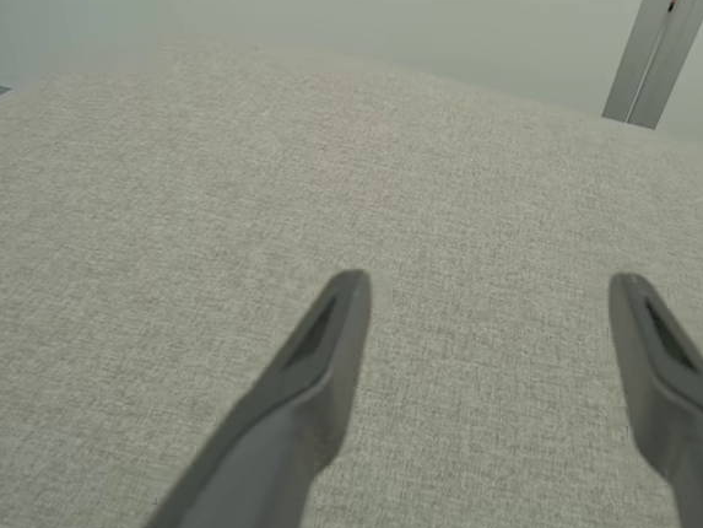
What's the z-distance of the spot at x=679, y=23 from the camera? Tell me briefly. I'd estimate 627 mm.
What's the z-distance of the spot at x=514, y=473 from the camera? Tell me briefly. I'd estimate 188 mm.
What's the z-distance of the spot at x=400, y=162 from the camera? Tell me briefly. I'd estimate 324 mm.
What's the z-distance of the spot at x=546, y=231 from the camera? Tell me briefly. I'd estimate 283 mm.
